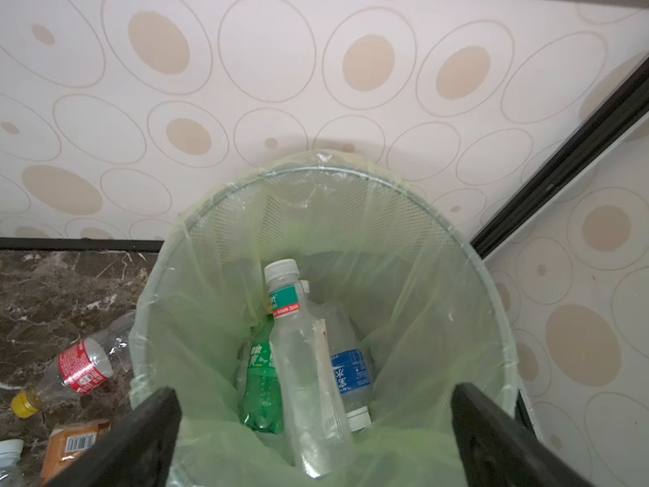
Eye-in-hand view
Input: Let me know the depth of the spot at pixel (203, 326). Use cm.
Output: Its depth is about 25.5 cm.
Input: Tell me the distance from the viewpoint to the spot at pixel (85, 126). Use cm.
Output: Roughly 35.7 cm.
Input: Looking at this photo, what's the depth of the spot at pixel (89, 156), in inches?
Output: It's about 15.6 in away.
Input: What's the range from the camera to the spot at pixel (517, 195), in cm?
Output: Looks like 49.6 cm.
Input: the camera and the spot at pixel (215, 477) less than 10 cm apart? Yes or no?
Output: no
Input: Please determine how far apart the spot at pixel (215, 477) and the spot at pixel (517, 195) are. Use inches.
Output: It comes to 21.8 in.
